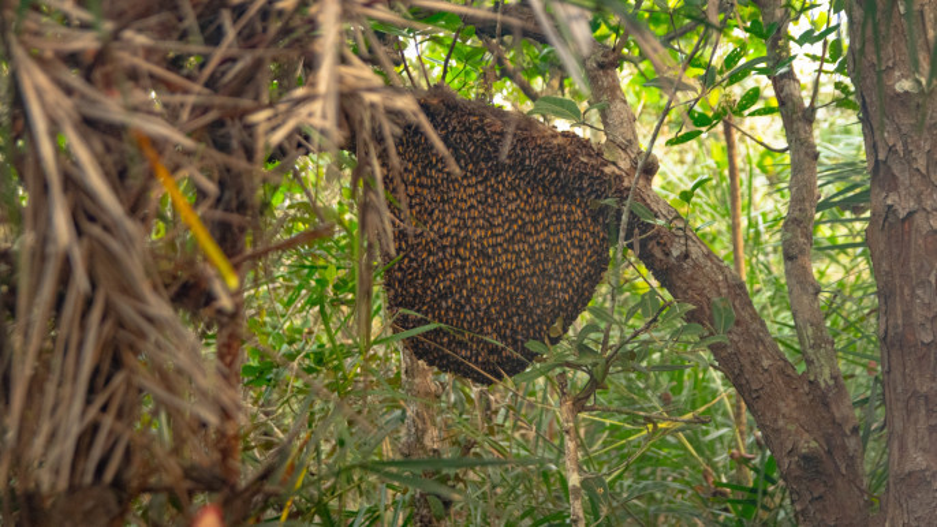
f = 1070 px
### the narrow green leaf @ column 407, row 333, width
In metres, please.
0.013 metres

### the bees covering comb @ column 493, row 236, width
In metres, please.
0.411 metres

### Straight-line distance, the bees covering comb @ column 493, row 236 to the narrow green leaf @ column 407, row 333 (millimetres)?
282 millimetres

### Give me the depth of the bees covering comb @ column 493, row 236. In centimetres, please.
207.9 centimetres

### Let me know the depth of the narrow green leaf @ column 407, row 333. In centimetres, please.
192.9 centimetres

